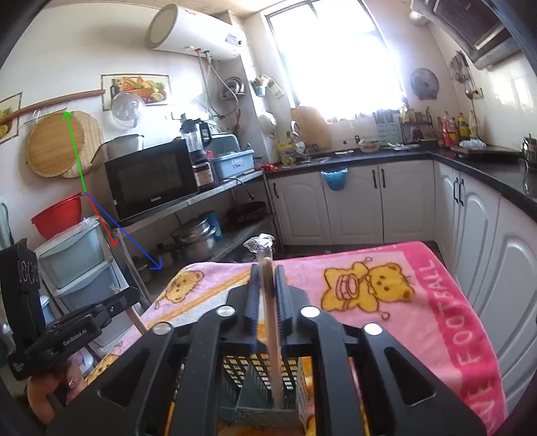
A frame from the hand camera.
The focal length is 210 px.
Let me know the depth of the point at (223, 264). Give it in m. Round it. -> 0.7 metres
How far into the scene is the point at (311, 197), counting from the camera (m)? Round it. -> 1.5 metres
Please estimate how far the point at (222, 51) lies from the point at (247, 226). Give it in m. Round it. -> 1.6 metres
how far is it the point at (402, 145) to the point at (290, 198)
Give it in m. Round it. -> 1.0 metres
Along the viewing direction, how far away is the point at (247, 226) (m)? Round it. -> 1.5 metres
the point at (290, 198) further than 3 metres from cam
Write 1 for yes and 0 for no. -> 0
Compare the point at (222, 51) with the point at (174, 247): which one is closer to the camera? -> The point at (174, 247)
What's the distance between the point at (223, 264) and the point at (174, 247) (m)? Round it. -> 0.6 metres
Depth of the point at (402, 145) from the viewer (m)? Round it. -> 1.3 metres
